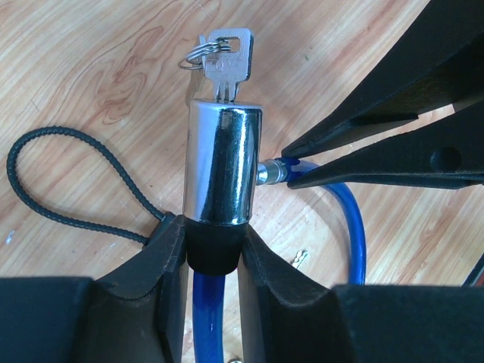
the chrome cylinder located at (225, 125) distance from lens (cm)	10.0
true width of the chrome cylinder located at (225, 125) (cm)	2.4
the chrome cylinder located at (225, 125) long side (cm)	3.9
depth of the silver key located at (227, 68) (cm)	10.6
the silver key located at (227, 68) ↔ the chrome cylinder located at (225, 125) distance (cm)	2.1
